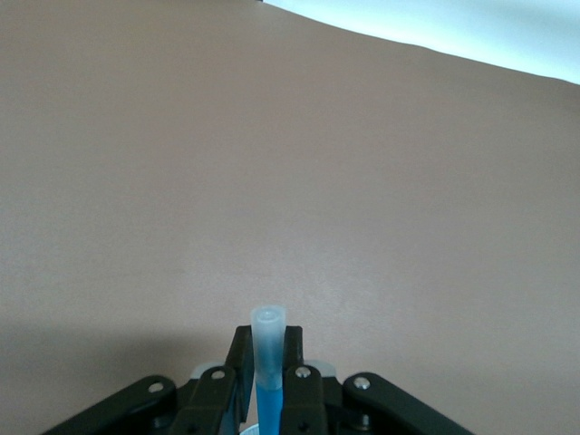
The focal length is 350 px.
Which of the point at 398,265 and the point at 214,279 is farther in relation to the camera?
the point at 398,265

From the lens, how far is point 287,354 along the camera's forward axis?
0.134 metres

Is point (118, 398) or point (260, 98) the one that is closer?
point (118, 398)

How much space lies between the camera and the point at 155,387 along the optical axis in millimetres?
108

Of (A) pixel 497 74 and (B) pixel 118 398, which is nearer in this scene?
(B) pixel 118 398

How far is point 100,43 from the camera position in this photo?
354 millimetres

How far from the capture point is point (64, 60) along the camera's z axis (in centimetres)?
34.3

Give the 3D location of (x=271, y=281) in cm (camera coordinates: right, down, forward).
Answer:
(-1.9, 5.7, 31.9)

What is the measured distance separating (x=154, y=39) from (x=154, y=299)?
10.55 inches

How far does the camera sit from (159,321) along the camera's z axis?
0.968 feet

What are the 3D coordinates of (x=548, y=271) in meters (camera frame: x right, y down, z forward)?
(0.273, 0.056, 0.370)

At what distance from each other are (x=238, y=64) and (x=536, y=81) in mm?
373

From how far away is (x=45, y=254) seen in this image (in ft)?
0.966

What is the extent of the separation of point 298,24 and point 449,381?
406mm

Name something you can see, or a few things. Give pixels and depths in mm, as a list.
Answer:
- blue marker [269, 404]: 152 mm

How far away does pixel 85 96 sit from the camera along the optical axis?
0.337 m

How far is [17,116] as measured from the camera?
32.1cm

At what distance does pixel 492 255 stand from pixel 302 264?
20.3 cm
